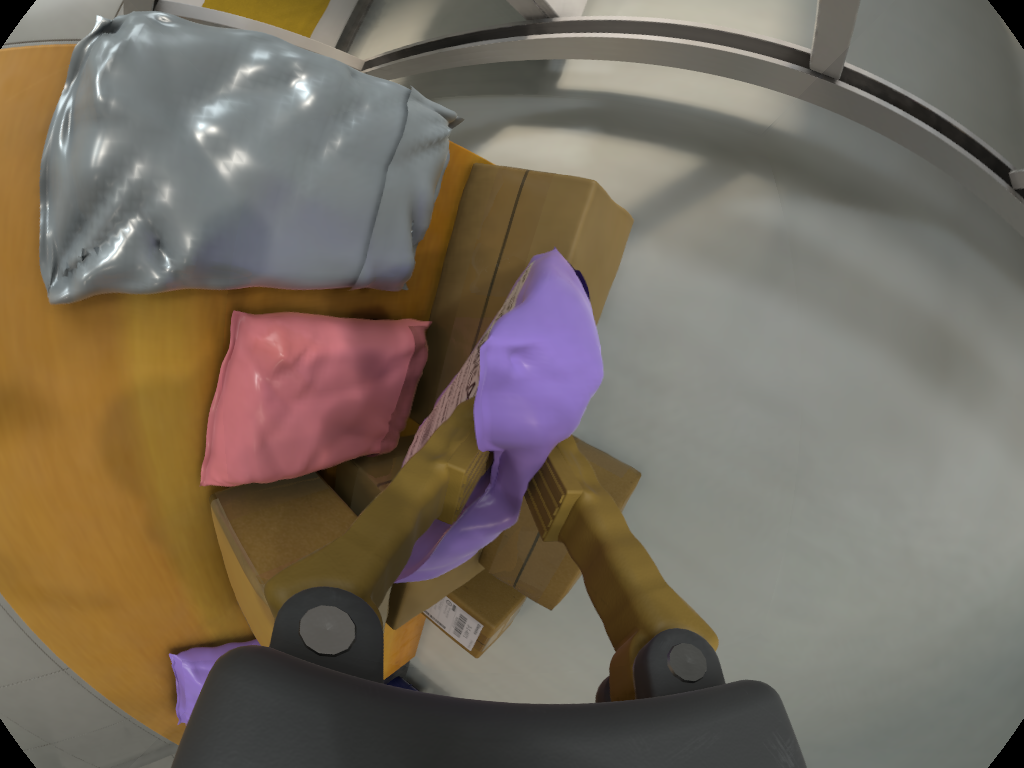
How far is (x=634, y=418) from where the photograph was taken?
1.151 feet

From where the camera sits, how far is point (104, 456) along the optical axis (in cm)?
10.8

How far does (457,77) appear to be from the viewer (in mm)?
399

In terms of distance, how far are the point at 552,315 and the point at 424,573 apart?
12.0 cm

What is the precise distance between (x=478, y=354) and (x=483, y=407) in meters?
0.09

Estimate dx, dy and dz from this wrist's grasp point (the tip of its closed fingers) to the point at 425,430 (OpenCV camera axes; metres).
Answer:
(-0.046, 0.007, 0.064)

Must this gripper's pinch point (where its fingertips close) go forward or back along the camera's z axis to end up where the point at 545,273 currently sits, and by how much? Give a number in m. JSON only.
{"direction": "back", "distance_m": 0.020}

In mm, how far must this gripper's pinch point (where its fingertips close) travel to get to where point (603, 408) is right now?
252

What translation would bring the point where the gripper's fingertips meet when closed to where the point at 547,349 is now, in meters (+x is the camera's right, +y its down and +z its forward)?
(0.010, -0.027, -0.048)

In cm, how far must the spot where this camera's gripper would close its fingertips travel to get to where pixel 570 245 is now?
13.8

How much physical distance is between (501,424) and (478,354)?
0.08 m

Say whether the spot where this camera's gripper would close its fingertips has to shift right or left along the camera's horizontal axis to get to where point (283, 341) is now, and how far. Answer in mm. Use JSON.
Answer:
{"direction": "left", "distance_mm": 117}

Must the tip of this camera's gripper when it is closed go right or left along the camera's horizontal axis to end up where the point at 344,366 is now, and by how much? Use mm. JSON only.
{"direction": "left", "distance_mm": 97}

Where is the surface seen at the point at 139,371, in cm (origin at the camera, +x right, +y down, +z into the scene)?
(-19.0, -0.6, 11.9)

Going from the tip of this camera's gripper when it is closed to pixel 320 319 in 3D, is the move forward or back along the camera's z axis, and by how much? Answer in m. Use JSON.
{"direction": "forward", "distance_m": 0.060}

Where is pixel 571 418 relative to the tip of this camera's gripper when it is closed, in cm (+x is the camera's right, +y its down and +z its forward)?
(1.8, -1.0, -3.6)

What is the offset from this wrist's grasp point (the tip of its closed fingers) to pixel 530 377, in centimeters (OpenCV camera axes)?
(0.6, -2.0, -4.7)

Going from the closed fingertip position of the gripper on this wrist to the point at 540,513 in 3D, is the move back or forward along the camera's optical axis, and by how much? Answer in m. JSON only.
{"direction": "back", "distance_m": 0.026}

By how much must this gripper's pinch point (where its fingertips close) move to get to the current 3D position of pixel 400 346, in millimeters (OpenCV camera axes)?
(-72, -44, 102)

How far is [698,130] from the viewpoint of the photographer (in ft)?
0.87
